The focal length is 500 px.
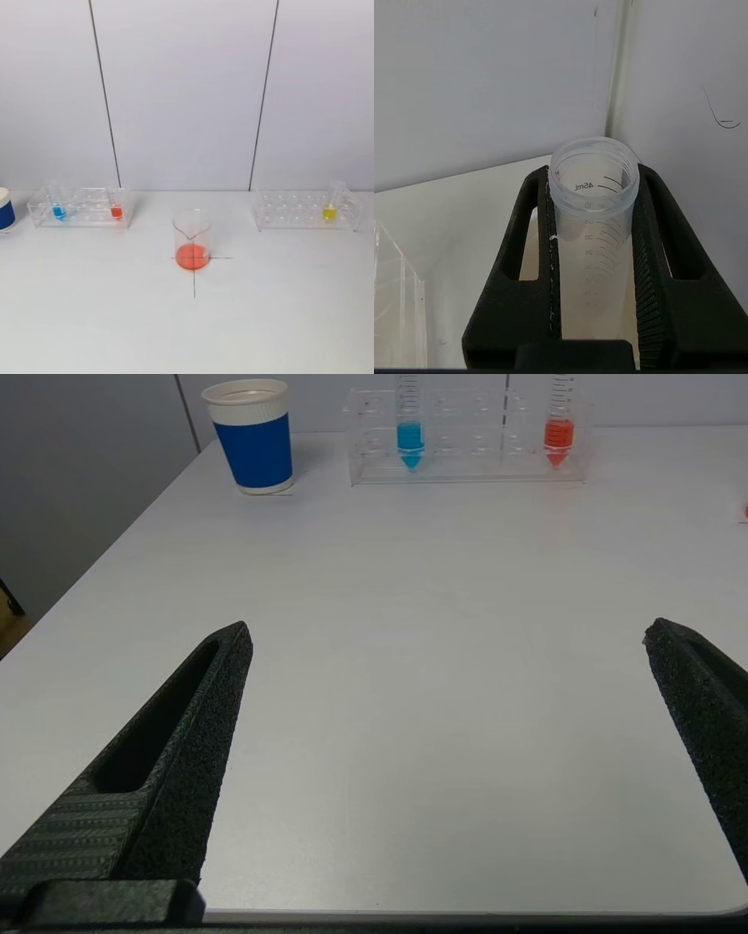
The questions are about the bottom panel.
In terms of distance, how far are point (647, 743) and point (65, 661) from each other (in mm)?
356

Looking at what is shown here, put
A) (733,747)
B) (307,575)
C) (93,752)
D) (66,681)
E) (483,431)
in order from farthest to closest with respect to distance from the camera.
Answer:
(483,431) > (307,575) > (66,681) > (93,752) > (733,747)

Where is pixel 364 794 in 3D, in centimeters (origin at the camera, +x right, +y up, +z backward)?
(-0.4, -6.8, -24.4)

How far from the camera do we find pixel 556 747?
0.833 ft

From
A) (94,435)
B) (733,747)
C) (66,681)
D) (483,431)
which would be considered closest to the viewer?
(733,747)

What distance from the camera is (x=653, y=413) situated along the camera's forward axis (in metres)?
0.596

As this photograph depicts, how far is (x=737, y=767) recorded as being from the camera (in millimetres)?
81

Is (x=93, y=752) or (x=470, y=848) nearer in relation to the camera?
(x=470, y=848)

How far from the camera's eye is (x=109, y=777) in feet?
0.260

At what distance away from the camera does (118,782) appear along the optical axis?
8.1 centimetres

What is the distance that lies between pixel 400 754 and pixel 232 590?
203 millimetres

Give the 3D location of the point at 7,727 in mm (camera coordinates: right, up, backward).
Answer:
(-207, -42, -301)

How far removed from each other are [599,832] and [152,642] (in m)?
0.294

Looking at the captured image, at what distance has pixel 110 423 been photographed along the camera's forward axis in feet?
2.319

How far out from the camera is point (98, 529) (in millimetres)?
845

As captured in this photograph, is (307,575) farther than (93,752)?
Yes

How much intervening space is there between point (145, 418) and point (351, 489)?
1.203 ft

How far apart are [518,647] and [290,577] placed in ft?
0.602

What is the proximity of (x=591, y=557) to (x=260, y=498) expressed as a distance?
31.9 cm

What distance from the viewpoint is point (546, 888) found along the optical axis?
20.3 centimetres

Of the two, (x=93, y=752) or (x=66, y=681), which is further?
(x=66, y=681)

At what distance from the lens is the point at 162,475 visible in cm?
75.4

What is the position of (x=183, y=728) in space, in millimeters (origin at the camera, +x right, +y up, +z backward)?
(-32, -13, -87)
